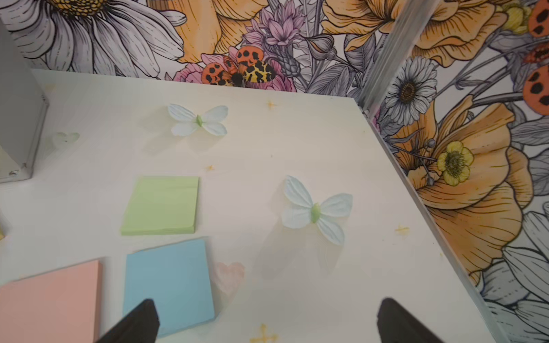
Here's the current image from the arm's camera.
Of the surface at [468, 276] and the surface at [122, 208], the shallower in depth is the surface at [122, 208].
The distance from the camera to the surface at [143, 165] is 31.2 centimeters.
The camera's distance to the surface at [353, 126] comes out to 46.8 centimeters.
The Euclidean distance from the surface at [143, 165] to the surface at [168, 246] measures 13.0 centimeters.
Of the surface at [251, 229] and the surface at [168, 246], the one with the larger depth is the surface at [251, 229].
Judging by eye, the surface at [53, 207] is 25.2 centimeters from the camera.
From the surface at [468, 276] to the surface at [53, 207] it is 57.0 centimeters.
